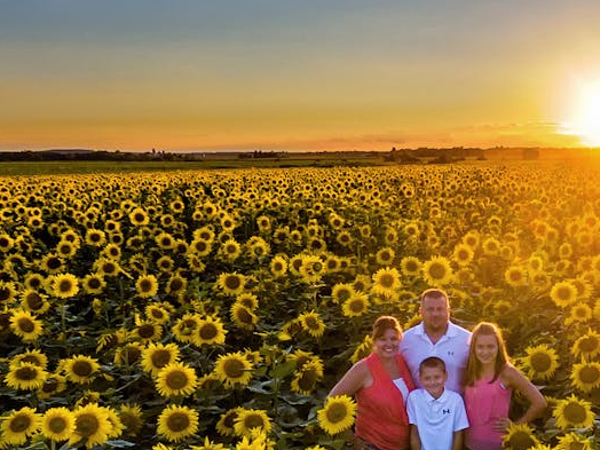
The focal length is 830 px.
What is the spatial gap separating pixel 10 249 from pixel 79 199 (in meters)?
12.5

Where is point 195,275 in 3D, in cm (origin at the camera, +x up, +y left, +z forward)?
(-91, 172, 1502)

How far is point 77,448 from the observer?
5929 mm

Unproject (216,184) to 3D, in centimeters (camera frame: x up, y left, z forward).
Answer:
(160, 326, 3664)

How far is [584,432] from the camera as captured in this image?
5068 mm

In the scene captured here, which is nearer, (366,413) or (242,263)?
(366,413)

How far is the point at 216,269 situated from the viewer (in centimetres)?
1599

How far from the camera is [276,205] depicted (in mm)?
24564

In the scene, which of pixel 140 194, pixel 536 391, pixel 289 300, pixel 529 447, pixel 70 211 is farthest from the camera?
pixel 140 194

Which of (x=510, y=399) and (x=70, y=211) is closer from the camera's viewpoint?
(x=510, y=399)

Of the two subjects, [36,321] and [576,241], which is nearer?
[36,321]

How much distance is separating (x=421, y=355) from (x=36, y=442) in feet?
10.2

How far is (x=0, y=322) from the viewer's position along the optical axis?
31.8ft

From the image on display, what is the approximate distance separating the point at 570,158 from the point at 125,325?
55114mm

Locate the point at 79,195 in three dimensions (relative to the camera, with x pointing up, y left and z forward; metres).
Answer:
(0.95, 7.63, 32.42)

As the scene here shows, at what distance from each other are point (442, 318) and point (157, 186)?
32031 millimetres

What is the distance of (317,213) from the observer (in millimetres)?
22046

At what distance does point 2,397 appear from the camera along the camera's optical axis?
8.33 metres

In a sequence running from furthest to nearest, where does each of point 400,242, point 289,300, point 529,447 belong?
point 400,242, point 289,300, point 529,447

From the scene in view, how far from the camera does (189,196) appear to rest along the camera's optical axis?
102 ft

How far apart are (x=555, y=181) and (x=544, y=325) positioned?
2310cm

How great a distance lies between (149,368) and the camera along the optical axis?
24.5 ft

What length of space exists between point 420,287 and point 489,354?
3.97 metres
